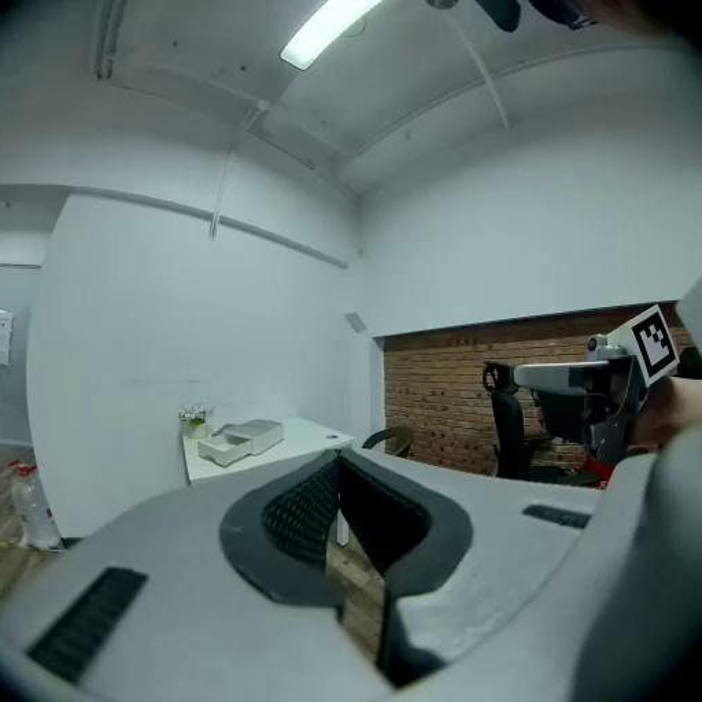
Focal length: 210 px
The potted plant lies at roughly 91.9 cm from the camera.
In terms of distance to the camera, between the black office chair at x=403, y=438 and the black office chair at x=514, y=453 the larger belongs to the black office chair at x=403, y=438.
